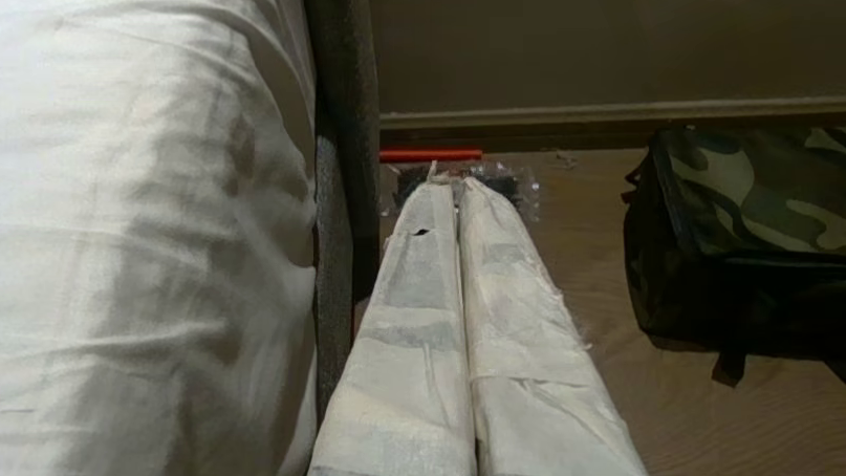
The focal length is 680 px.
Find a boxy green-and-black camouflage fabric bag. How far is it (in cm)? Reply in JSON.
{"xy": [805, 233], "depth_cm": 69.4}
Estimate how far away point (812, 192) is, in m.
0.72
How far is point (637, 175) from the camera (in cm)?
93.9
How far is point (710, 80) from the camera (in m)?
0.92
